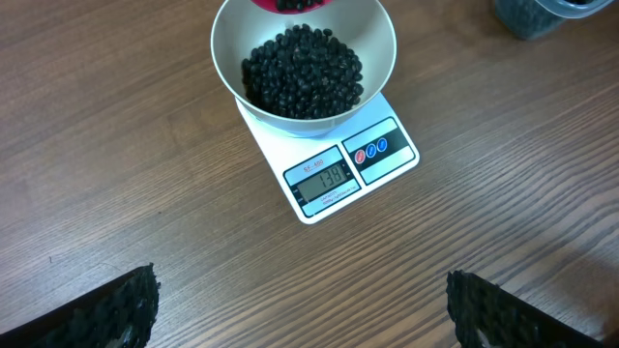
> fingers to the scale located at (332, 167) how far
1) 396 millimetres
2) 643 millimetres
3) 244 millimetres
3
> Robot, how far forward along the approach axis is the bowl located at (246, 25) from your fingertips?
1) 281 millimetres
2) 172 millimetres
1
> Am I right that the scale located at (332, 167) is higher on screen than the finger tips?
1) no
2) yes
2
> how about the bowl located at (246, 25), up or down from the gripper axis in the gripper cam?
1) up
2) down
1
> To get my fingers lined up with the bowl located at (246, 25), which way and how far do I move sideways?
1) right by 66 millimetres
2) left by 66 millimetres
2
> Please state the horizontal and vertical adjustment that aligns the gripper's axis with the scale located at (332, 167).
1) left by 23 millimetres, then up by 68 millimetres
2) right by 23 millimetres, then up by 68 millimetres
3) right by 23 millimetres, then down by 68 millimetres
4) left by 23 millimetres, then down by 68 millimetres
3
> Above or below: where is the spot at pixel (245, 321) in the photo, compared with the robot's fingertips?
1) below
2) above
1
